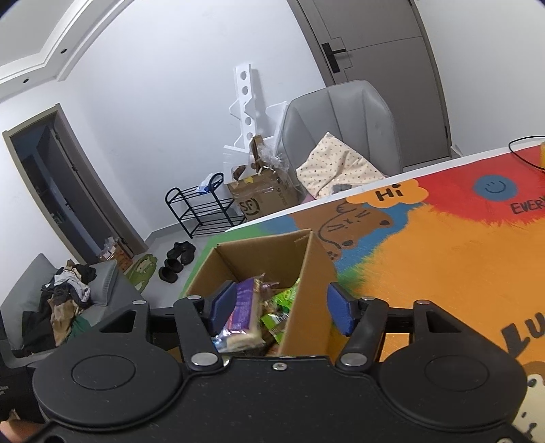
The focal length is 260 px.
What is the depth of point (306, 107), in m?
1.004
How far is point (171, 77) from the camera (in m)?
1.704
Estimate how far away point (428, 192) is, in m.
0.417
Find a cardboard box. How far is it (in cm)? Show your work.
Position in the image: (262, 194)
Edges: (237, 203), (288, 184)
Span in pixels = sqrt((288 - 237)**2 + (203 - 184)**2) = 54 px
True span ~ 41.8 cm
Depth = focal length * true span / span in pixels = 260 * 41.8 / 54 = 201.3 cm
